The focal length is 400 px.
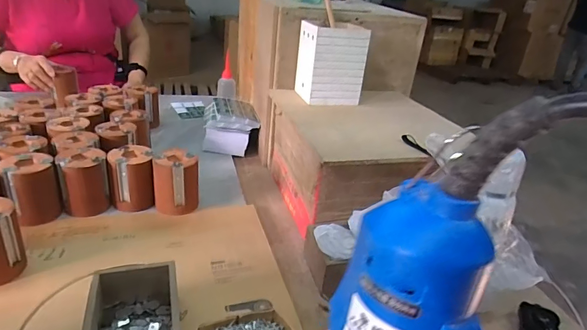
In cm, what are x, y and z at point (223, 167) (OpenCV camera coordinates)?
(-15.6, 0.5, 87.7)

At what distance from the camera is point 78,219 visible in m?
0.678

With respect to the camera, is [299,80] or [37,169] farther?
[299,80]

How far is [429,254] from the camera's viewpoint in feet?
0.383

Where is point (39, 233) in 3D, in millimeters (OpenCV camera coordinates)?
(-408, 110, 637)

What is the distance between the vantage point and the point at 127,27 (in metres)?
1.402

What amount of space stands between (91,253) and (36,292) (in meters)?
0.096

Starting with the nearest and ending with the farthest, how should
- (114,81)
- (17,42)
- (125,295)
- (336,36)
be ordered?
(125,295) → (336,36) → (17,42) → (114,81)

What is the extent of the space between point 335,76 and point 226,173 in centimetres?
31.1

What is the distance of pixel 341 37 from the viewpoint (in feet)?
2.388

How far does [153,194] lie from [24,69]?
2.141ft

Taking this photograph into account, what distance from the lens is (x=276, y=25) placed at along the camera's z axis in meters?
0.799

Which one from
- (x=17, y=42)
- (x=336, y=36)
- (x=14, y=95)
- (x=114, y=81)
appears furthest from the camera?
(x=114, y=81)

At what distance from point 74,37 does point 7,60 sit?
21.4 centimetres

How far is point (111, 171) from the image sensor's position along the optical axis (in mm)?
698

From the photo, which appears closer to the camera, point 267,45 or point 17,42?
point 267,45

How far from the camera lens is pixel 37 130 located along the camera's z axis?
0.765 metres

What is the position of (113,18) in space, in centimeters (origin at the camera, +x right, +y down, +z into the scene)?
(-60.8, -49.7, 134.1)

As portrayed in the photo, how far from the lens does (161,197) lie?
71.8cm

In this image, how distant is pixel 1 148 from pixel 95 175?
0.172 meters

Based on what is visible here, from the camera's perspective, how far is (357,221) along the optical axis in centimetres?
61.7

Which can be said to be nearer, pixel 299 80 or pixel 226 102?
pixel 299 80

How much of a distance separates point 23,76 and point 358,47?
91.2 centimetres
